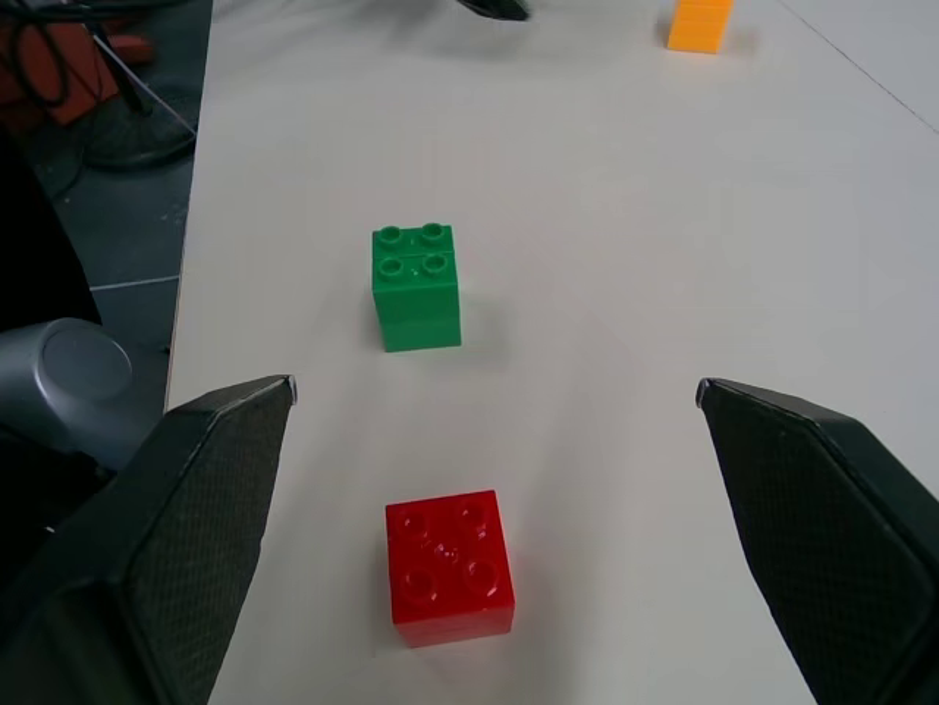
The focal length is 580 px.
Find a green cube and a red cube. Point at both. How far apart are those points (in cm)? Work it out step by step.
Green cube: at (415, 290), depth: about 19.7 cm
Red cube: at (448, 558), depth: about 14.2 cm
Offset in the image plane: about 7.3 cm
Depth offset = 19.7 - 14.2 = 5.5 cm
Total distance = sqrt(offset in the image plane^2 + depth offset^2) = sqrt(7.3^2 + 5.5^2) = 9.1 cm
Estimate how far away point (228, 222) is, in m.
0.279
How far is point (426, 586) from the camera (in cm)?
13.9
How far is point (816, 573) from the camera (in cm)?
6.9
